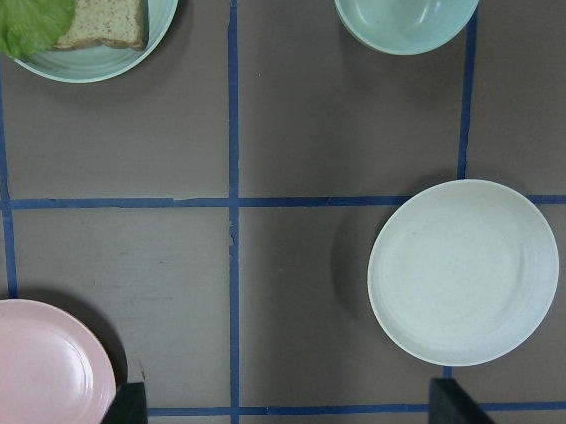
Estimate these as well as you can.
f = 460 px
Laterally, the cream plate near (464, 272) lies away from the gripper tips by twenty-two centimetres to the right.
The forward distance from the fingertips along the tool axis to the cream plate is thirty-five centimetres.
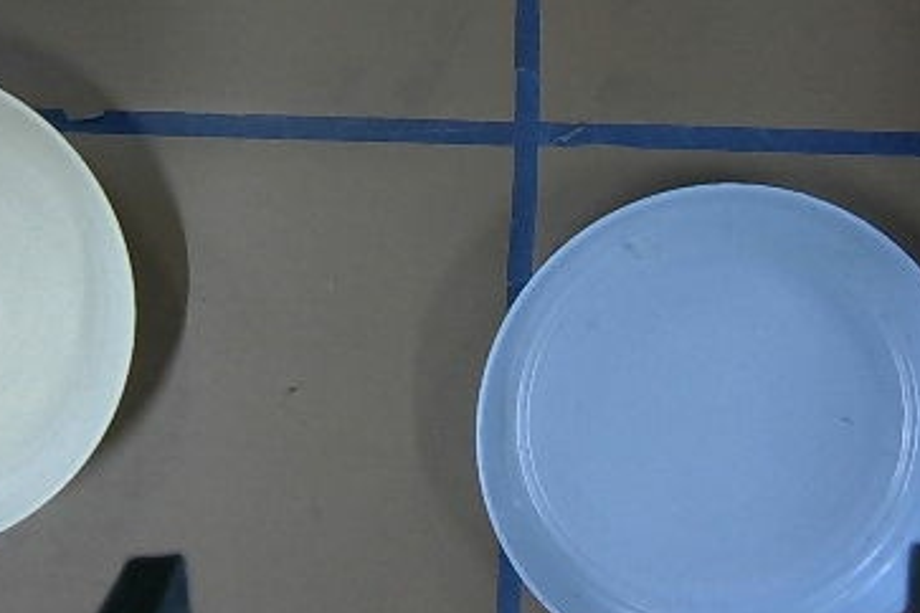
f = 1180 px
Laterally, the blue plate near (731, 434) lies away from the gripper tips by ten centimetres to the right.
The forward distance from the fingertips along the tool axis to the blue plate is thirty-two centimetres.
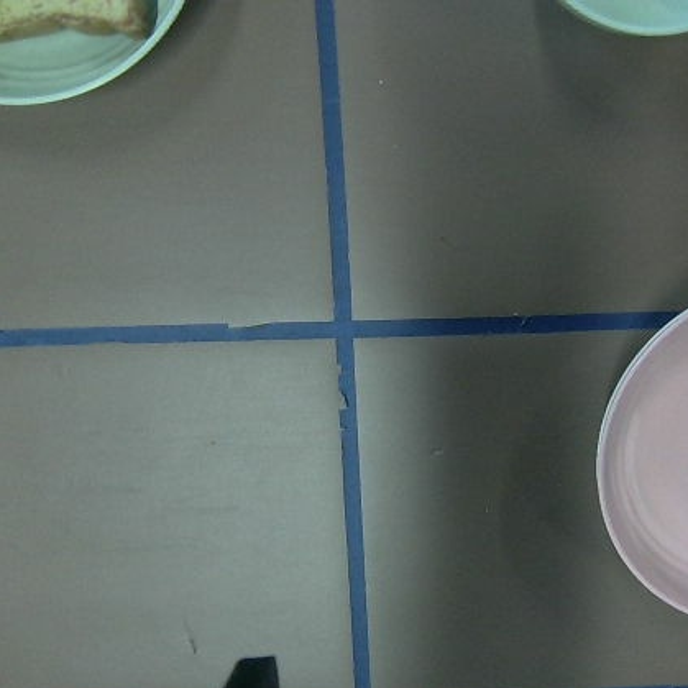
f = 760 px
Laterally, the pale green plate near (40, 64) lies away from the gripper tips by twenty-two centimetres to the left.
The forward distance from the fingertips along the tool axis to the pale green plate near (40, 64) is twenty-five centimetres.
